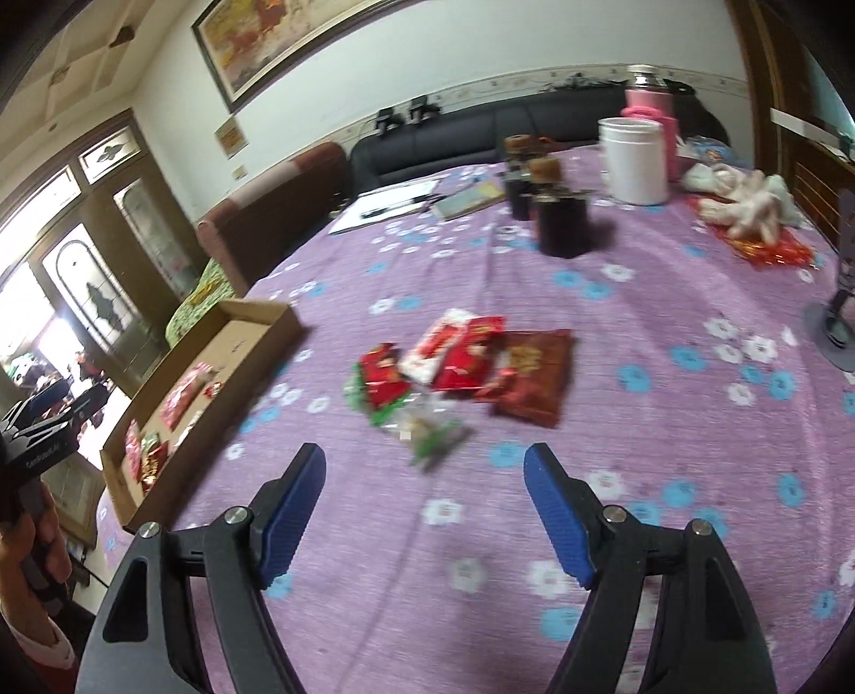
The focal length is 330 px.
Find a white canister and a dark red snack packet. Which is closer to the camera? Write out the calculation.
White canister: pixel (634, 143), depth ~ 25.7 cm
Dark red snack packet: pixel (467, 364), depth ~ 21.1 cm
Compare the depths: 21.1 < 25.7
Closer to the camera: dark red snack packet
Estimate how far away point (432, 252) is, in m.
0.37
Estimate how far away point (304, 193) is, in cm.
144.7
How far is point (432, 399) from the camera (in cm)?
22.3
